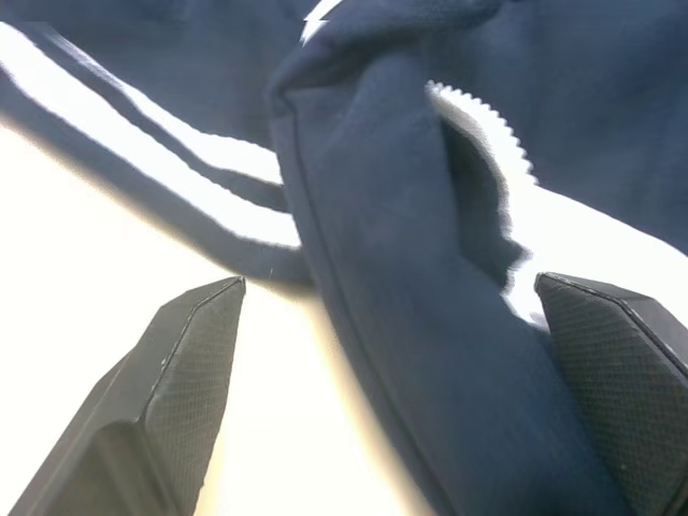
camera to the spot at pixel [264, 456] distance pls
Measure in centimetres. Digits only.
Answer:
9.6
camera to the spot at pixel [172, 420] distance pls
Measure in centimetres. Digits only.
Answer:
6.4
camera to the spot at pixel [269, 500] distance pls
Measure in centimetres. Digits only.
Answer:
9.1
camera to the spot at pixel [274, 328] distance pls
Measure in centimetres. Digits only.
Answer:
11.3
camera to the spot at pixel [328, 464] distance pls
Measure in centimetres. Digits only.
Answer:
9.6
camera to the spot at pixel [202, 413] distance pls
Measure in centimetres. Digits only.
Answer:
7.2
